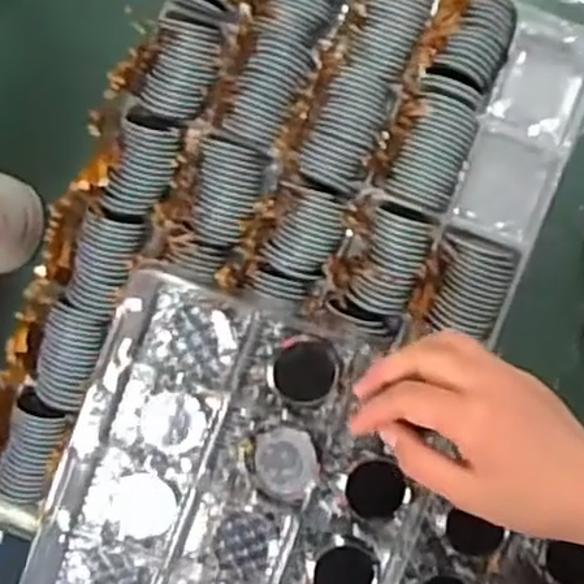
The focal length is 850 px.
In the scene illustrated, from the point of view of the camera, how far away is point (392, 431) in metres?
0.45

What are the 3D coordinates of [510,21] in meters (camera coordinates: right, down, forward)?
(0.146, -0.181, 0.564)

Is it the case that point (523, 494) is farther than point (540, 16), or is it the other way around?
point (540, 16)

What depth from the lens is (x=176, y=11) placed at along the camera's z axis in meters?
0.59

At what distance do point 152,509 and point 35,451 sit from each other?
0.09 meters

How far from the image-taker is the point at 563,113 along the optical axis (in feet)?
1.92

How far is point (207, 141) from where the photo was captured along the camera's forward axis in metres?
0.58

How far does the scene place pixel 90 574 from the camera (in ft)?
1.86

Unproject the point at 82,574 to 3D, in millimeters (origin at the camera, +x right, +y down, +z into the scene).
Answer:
(-136, 184, 566)

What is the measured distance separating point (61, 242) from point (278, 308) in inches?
6.06

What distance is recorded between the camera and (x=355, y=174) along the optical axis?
0.58m

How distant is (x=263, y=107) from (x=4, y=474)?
12.27 inches

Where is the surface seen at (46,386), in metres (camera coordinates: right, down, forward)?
(-0.171, 0.066, 0.605)

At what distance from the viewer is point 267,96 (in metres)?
0.58

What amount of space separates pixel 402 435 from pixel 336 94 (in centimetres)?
24.8

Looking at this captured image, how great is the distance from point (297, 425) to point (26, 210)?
242mm

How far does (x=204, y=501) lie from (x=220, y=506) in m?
0.01

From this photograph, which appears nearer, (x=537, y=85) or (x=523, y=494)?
(x=523, y=494)

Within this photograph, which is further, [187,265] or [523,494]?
[187,265]

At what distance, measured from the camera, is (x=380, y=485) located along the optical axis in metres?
0.56

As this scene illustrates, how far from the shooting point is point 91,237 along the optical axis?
0.59m
